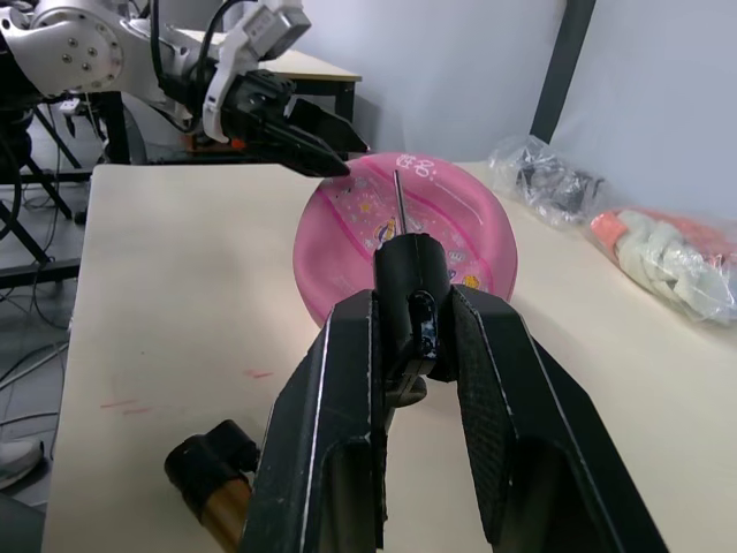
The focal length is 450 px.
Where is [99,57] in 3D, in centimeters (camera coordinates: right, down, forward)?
(-18.1, -14.6, 30.0)

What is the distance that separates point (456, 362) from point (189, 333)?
33.6 centimetres

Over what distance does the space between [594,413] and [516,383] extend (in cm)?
1.1

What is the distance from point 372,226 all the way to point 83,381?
0.232 m

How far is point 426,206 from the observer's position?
319mm

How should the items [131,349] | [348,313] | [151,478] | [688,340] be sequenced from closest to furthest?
[348,313]
[151,478]
[131,349]
[688,340]

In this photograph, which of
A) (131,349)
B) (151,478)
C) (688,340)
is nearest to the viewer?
(151,478)

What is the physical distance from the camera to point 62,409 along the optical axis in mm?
291

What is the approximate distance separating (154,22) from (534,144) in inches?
23.18

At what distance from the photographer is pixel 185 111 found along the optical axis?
0.334 meters

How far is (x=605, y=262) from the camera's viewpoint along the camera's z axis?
0.604m

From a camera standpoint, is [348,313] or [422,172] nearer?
[348,313]

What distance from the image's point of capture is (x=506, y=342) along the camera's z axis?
70 millimetres

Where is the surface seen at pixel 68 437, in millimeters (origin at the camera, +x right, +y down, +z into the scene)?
(-185, 101, 276)

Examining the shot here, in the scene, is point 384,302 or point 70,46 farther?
point 70,46

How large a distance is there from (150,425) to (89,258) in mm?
232

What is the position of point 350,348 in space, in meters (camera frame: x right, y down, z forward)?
(-0.003, 0.011, 0.070)

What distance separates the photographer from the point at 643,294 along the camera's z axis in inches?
21.22

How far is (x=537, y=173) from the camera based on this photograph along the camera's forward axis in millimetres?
714

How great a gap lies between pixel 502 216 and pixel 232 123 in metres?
0.198

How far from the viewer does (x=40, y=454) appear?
937 millimetres

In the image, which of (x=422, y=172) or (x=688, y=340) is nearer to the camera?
(x=422, y=172)

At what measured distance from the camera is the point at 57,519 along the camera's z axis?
0.768 ft
